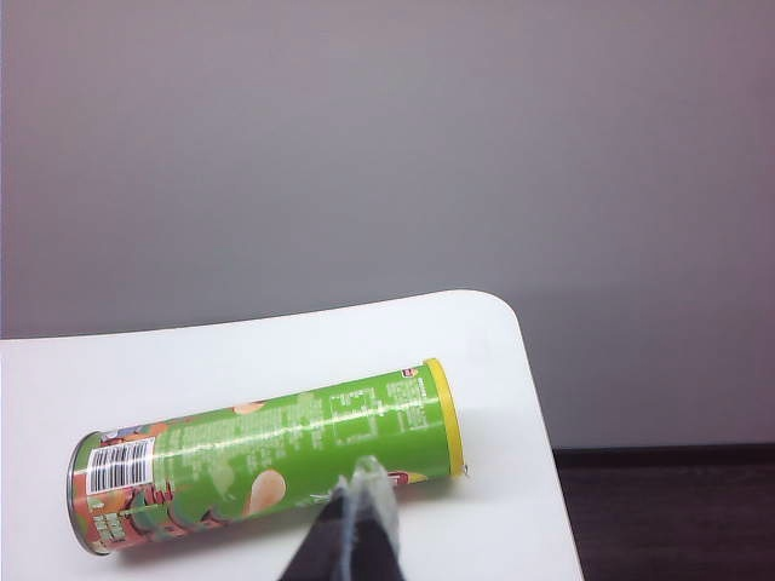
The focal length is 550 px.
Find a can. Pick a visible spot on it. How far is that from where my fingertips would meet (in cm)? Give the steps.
Where the fingertips would meet: pixel (342, 503), depth ≈ 9.6 cm
Can: pixel (171, 478), depth ≈ 28.9 cm
Ahead = object depth - fingertip depth = 28.9 - 9.6 = 19.3 cm
Right of the fingertips ≈ -10.8 cm
Down from the fingertips ≈ 6.2 cm
Total distance = √(ahead² + right² + down²) = √(19.3² + (-10.8)² + 6.2²) = 23.0 cm
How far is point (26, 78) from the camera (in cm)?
72.4
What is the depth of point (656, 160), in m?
0.731
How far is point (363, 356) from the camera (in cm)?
43.9
